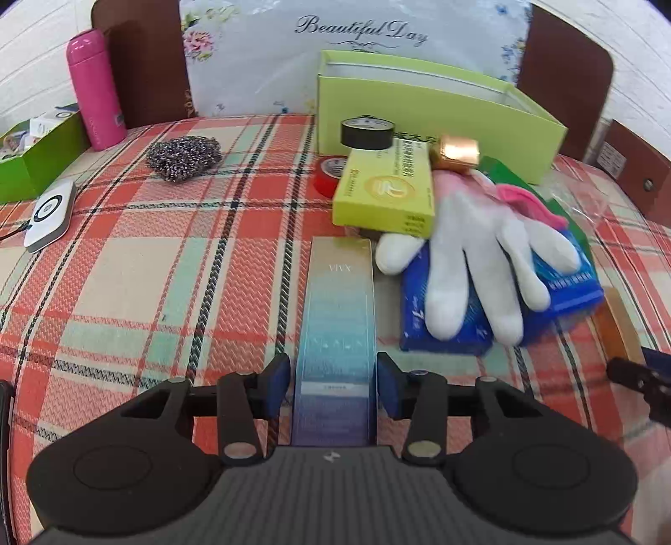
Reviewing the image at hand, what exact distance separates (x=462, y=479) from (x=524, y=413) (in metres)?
0.036

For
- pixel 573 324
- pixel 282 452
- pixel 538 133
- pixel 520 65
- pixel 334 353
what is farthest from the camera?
pixel 520 65

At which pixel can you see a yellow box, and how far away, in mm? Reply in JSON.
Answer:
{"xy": [386, 189], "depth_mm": 204}

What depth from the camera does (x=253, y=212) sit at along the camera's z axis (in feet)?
0.805

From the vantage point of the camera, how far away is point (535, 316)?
0.492 ft

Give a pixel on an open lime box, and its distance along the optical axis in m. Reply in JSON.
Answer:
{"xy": [440, 113], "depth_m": 0.255}

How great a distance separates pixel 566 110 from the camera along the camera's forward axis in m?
0.354

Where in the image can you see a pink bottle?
(94, 88)

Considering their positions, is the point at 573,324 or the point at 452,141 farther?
the point at 452,141

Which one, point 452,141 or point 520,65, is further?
point 520,65

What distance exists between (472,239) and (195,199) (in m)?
0.227

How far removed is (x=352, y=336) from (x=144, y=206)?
230 mm

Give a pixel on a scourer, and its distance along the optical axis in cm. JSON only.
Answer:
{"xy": [183, 159], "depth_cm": 24.5}

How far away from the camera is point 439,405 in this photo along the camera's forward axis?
7.5 cm

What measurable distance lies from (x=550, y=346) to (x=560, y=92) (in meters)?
0.447

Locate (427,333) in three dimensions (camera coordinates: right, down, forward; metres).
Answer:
(0.053, 0.027, 0.164)

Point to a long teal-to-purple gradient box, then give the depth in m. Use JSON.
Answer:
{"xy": [338, 302], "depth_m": 0.158}

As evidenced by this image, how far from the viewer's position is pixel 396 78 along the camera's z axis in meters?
0.354

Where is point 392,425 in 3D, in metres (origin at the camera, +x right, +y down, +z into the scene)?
(0.031, 0.072, 0.146)

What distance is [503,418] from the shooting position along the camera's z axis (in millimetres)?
67

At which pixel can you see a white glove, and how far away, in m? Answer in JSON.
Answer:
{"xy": [474, 252], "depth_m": 0.180}

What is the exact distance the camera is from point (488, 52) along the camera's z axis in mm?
309

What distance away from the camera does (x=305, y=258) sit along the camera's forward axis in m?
0.220
